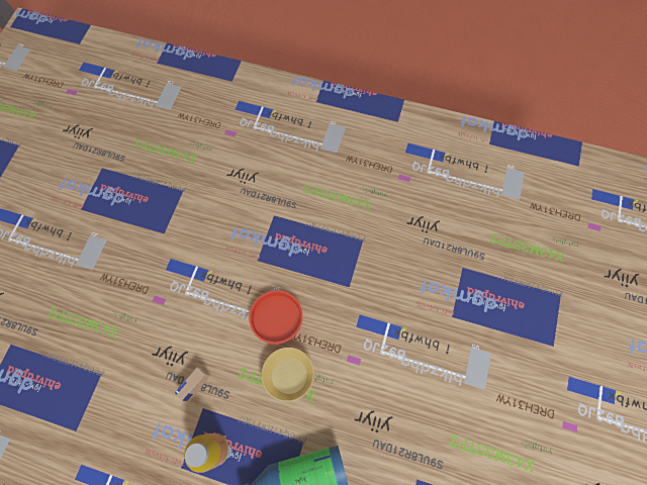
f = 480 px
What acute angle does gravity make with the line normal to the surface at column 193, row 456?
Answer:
about 0°
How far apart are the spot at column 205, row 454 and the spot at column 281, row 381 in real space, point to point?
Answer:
about 17.3 centimetres
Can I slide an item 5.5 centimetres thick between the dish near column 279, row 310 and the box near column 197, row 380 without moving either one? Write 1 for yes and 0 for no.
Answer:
1
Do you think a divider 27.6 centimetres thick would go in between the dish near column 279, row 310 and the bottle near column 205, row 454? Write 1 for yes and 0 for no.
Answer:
0
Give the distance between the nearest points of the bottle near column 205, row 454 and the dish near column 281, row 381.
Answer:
about 9.8 centimetres
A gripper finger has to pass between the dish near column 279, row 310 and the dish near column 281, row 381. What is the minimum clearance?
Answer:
about 1.3 centimetres
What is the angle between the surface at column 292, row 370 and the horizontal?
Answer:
about 0°
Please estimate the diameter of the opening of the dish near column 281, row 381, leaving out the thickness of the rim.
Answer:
about 8.2 centimetres
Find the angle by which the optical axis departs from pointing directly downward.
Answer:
about 20°
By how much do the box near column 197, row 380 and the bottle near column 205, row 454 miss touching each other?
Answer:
about 6.2 centimetres
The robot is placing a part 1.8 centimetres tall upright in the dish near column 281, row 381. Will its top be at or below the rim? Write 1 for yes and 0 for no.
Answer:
1
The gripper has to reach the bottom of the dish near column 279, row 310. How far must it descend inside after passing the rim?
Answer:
about 1.5 centimetres
